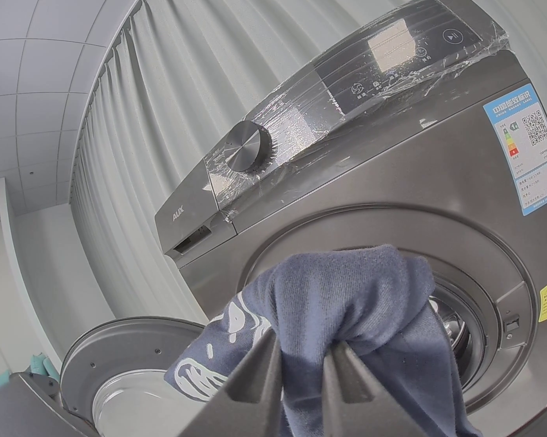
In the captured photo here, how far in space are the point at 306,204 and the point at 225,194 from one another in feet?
0.357

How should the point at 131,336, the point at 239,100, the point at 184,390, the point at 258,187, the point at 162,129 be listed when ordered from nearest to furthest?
the point at 184,390 → the point at 258,187 → the point at 131,336 → the point at 239,100 → the point at 162,129

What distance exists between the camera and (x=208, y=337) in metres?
0.095

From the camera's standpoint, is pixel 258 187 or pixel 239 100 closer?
pixel 258 187

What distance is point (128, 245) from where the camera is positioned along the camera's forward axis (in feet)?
5.391

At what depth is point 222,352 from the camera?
0.281ft

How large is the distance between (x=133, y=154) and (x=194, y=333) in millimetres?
1473

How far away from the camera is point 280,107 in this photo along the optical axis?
8.11 inches

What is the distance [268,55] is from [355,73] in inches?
32.46

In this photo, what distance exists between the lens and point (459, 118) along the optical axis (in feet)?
0.394

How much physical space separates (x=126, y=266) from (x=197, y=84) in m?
1.776

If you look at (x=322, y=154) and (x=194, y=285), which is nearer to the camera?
(x=322, y=154)

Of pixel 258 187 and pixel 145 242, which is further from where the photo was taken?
pixel 145 242

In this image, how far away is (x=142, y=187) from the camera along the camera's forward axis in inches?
51.59

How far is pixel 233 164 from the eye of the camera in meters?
0.233

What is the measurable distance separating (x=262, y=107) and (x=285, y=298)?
8.54 inches

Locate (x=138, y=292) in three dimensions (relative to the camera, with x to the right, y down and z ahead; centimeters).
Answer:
(-135.0, 72.4, 177.3)

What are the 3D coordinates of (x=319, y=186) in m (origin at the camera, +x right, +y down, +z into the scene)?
(0.047, -0.033, 0.204)

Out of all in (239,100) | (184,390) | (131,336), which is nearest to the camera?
(184,390)

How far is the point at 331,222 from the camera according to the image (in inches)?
8.47

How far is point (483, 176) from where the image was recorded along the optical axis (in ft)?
0.399

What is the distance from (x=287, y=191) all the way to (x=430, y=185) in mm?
145

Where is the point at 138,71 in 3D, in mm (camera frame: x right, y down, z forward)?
(-1012, -1061, 1148)
